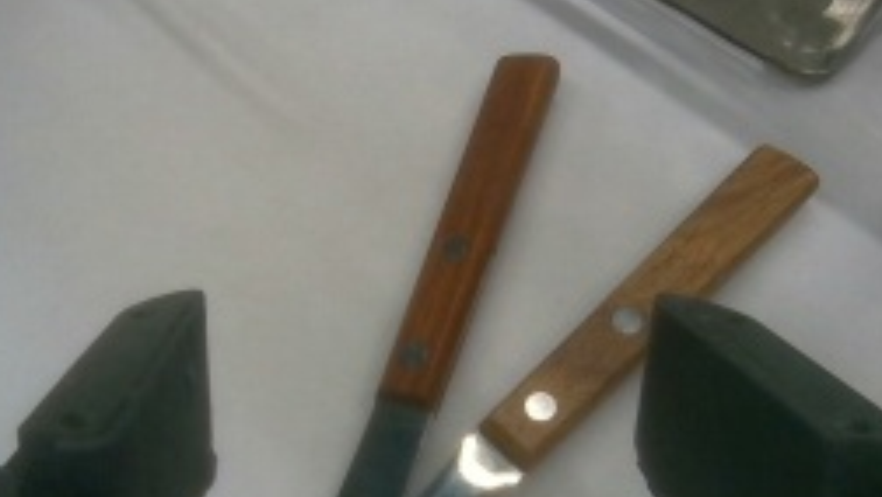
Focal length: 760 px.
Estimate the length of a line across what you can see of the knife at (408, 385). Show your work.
Actual size ≈ 1.2 cm
Opposite edges: (382, 375), (438, 396)
Size in pixels = √((438 - 382)² + (396 - 375)²) = 60 px
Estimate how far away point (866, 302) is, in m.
0.167
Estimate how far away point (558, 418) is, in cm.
14.8
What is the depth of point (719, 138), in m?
0.190
